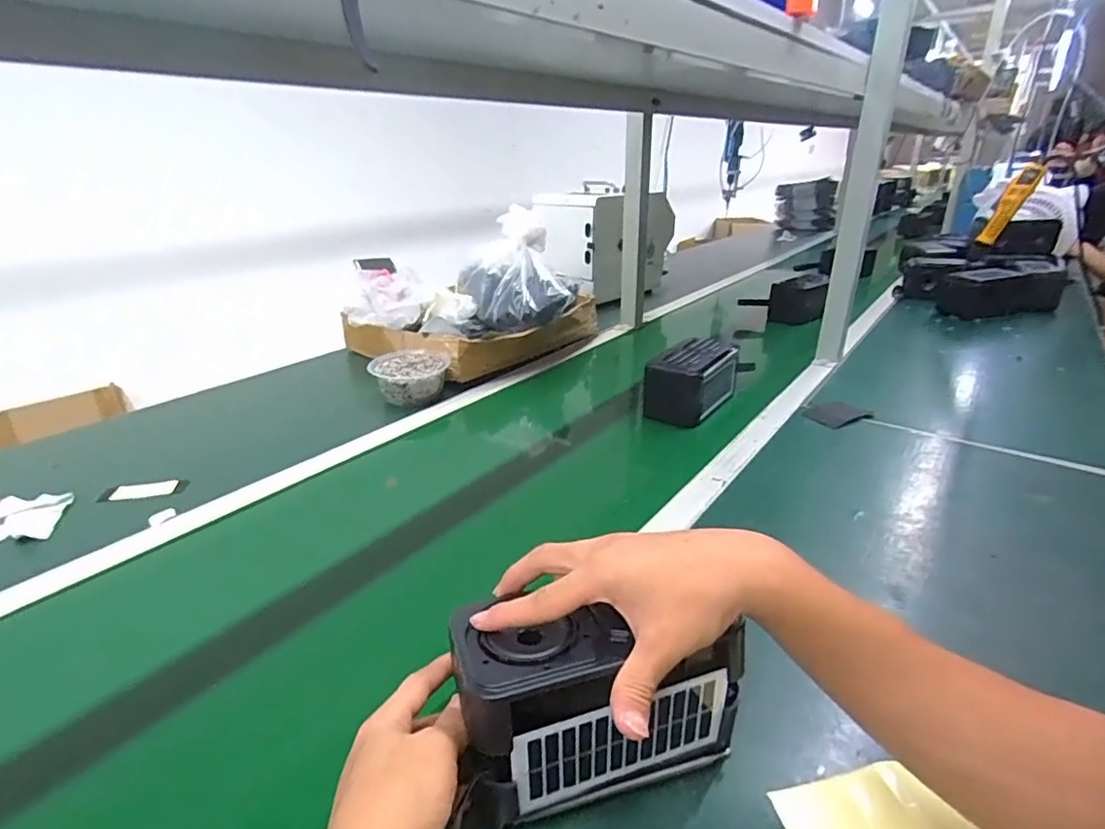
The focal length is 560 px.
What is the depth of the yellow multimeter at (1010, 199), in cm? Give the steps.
Edges: (1040, 162), (977, 245)
Actual size ≈ 22.0 cm
Size in the image = √((1040 - 977)² + (245 - 162)²) = 104 px
Distance from the camera = focal length × actual size / size in the image = 560 × 22.0 / 104 = 118.5 cm
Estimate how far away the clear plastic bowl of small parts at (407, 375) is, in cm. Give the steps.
Edges: (366, 367), (449, 367)
Actual size ≈ 14.4 cm
Size in the image = 449 - 366 = 83 px
Distance from the camera = focal length × actual size / size in the image = 560 × 14.4 / 83 = 97.2 cm
